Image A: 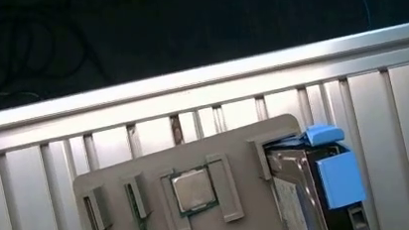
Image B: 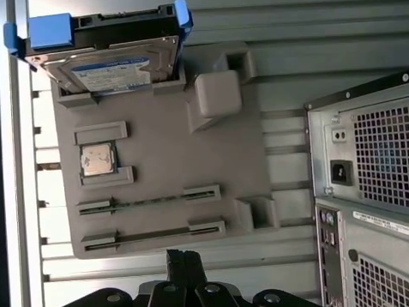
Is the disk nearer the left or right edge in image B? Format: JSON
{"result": "left"}
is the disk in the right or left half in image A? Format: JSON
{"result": "right"}
